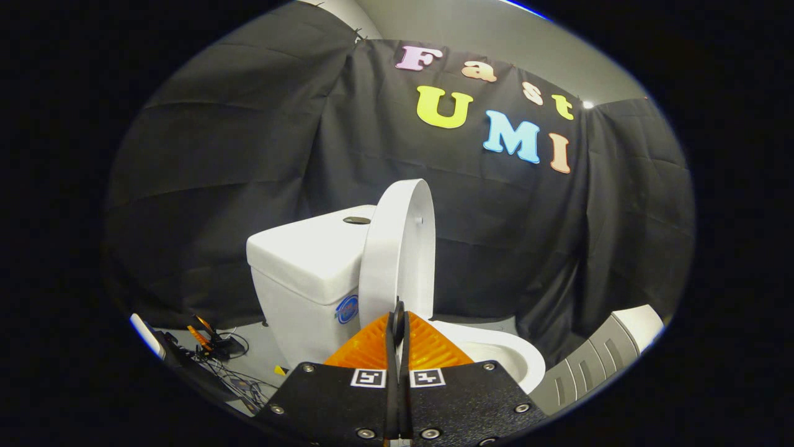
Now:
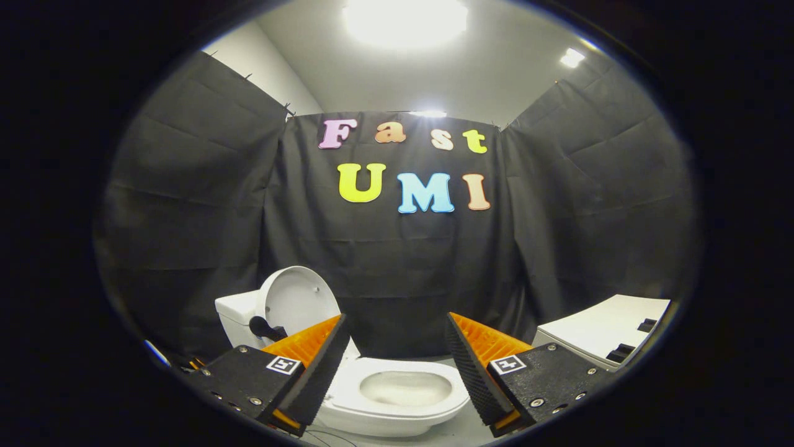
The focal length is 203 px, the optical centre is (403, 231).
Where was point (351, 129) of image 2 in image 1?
[435, 58]
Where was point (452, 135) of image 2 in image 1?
[542, 93]
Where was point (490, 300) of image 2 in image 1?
[540, 268]
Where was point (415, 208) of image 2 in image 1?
[501, 149]
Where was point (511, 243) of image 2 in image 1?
[579, 216]
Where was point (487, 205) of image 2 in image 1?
[568, 169]
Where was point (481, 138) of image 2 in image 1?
[569, 106]
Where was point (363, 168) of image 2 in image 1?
[447, 95]
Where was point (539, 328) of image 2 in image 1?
[613, 314]
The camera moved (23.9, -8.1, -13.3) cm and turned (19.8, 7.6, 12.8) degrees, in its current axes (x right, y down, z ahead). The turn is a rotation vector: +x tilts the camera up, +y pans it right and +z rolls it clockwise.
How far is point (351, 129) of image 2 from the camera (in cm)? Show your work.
Match in image 1: (435, 58)
Lens distortion: too large to triangulate
Depth by eye ≈ 142.7 cm
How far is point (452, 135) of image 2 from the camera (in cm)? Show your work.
Match in image 1: (542, 93)
Lens distortion: too large to triangulate
Depth by eye ≈ 149.6 cm
